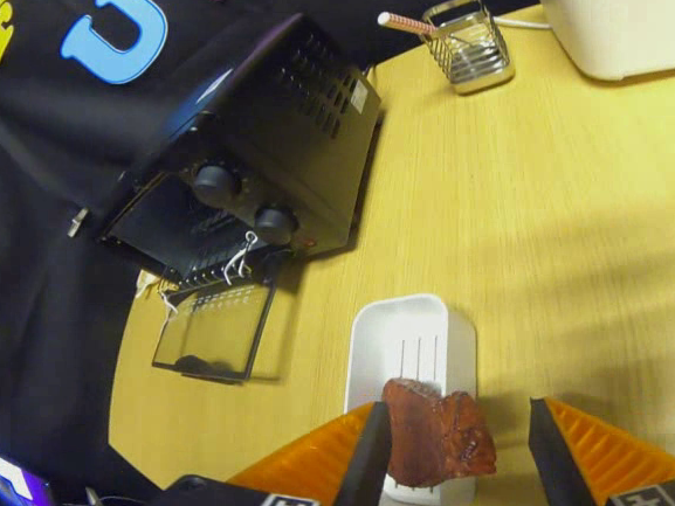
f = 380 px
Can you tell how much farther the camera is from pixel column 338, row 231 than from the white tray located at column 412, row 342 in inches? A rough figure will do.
4
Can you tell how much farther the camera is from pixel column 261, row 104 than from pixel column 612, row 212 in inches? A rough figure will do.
4
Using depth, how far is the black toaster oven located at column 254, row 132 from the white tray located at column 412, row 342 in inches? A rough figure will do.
8
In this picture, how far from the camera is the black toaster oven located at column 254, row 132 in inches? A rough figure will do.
11
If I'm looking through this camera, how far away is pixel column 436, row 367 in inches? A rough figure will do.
9
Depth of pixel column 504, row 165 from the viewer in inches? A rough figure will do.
11
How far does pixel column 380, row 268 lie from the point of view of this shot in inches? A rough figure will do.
12
